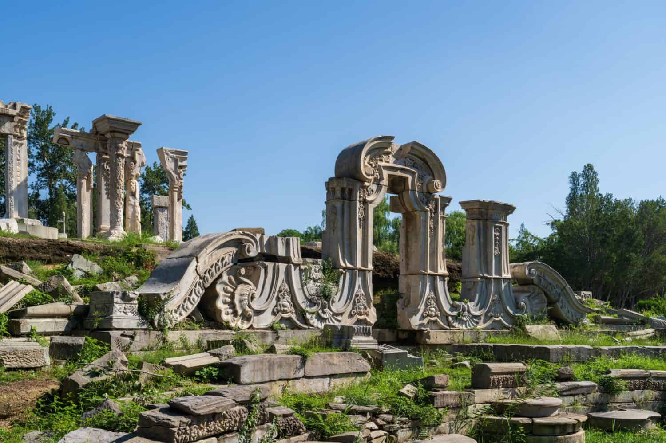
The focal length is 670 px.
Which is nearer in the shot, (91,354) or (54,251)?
(91,354)

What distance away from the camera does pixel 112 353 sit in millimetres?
6984

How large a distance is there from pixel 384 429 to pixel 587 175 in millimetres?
41616

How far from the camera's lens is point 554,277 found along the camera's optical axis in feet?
47.7

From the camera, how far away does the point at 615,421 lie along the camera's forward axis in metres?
8.80

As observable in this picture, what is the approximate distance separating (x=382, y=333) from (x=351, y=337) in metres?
2.18

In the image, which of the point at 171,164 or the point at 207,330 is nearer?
the point at 207,330

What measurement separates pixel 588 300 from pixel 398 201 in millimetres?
6845

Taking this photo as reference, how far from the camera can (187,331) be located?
8.79m

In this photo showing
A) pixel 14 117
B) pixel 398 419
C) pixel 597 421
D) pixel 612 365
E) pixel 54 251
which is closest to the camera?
pixel 398 419

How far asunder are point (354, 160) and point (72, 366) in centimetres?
592

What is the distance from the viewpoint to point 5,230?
1580 centimetres

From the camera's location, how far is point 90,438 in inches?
211

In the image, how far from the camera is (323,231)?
1173cm

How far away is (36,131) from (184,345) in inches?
1571

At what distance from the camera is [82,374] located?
656cm

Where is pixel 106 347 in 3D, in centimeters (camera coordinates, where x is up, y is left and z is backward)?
(-147, 264, -775)

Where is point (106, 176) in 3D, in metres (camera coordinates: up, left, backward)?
(1.40, 7.05, -20.73)

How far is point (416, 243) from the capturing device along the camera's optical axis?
496 inches

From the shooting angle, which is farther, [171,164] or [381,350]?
[171,164]

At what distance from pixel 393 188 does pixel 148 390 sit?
718 cm

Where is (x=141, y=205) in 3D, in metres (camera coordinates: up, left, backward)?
(1.04, 12.85, -44.62)

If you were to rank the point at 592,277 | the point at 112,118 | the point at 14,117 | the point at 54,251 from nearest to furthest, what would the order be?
the point at 54,251 < the point at 112,118 < the point at 14,117 < the point at 592,277
